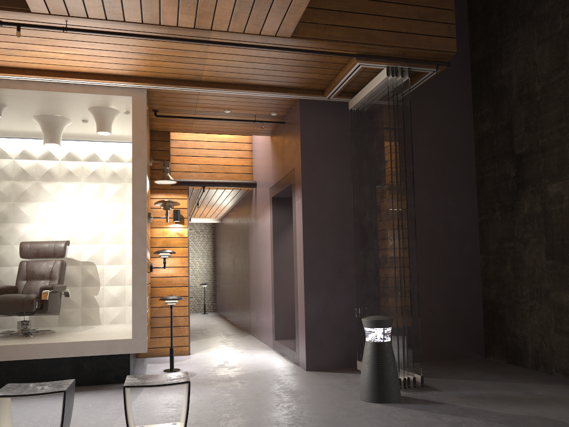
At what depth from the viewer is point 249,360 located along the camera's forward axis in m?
6.16

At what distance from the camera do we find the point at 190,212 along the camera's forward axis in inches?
444

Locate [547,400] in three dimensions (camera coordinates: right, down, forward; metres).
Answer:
(2.14, 1.32, 4.01)

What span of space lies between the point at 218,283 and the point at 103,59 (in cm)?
978

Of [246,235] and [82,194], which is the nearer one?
[82,194]

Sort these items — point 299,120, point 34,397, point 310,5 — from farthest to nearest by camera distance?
1. point 299,120
2. point 34,397
3. point 310,5

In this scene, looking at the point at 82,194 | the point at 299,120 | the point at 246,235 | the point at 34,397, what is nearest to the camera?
the point at 34,397

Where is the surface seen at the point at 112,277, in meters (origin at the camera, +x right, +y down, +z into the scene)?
(-2.25, 0.52, 6.43)

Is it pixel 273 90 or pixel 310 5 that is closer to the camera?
pixel 310 5

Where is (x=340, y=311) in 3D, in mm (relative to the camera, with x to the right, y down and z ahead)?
(631, 824, 5564)

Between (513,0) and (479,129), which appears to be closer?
(513,0)

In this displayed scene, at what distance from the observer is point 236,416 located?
3737 millimetres

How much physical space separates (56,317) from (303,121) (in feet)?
12.9

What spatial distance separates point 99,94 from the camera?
4.96m

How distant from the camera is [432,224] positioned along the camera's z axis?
593cm

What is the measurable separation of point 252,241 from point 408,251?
14.4 ft

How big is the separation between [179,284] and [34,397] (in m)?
2.50

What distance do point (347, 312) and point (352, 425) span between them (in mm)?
2185

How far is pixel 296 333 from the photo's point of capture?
5.80m

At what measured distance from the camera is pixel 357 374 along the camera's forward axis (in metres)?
5.18

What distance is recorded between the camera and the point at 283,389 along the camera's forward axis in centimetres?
458

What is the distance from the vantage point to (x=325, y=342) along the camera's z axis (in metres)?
5.50

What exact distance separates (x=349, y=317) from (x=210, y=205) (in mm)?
5397
